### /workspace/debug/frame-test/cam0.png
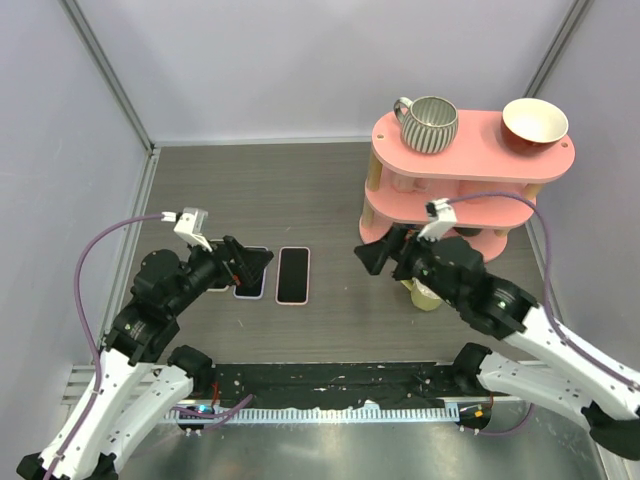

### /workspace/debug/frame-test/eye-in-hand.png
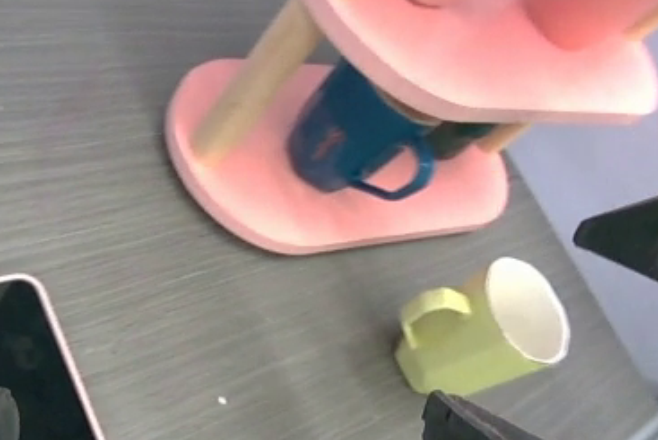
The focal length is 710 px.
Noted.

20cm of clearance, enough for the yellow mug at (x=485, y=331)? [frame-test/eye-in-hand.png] yes
